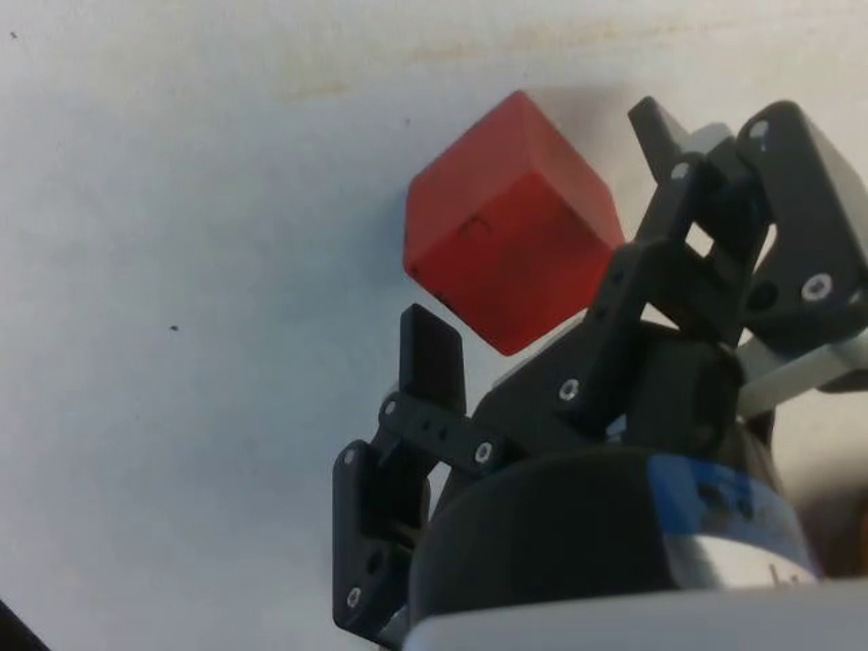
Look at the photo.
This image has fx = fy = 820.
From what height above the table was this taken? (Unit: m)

0.238 meters

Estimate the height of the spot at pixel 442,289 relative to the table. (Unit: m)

0.051 meters

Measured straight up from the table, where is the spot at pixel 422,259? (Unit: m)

0.050 meters

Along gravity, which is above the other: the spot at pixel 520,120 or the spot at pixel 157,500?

the spot at pixel 520,120

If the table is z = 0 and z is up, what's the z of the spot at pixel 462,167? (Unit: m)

0.022 meters

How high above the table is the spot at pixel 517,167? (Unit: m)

0.046 meters

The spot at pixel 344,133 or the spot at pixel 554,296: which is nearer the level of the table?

the spot at pixel 344,133

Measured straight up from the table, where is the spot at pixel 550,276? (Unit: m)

0.052 meters

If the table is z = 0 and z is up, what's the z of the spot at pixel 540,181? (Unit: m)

0.051 meters

